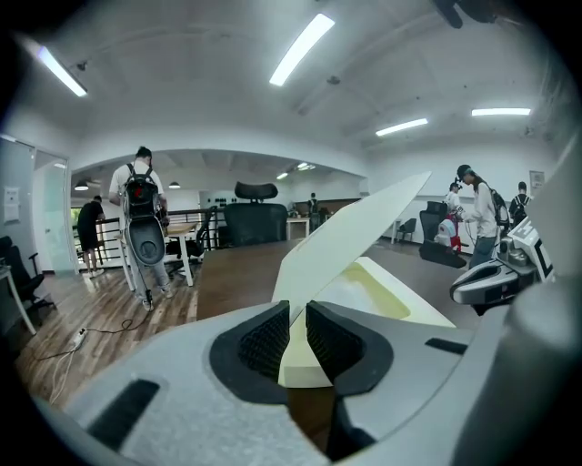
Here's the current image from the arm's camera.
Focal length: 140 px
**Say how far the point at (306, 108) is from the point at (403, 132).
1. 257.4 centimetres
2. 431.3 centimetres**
1

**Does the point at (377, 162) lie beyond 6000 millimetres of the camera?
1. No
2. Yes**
1

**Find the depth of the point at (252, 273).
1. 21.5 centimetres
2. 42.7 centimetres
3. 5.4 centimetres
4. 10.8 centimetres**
2

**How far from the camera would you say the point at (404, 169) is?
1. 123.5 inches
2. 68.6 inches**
1

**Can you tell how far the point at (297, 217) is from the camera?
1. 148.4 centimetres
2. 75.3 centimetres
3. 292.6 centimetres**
3

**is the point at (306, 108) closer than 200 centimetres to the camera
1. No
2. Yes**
1

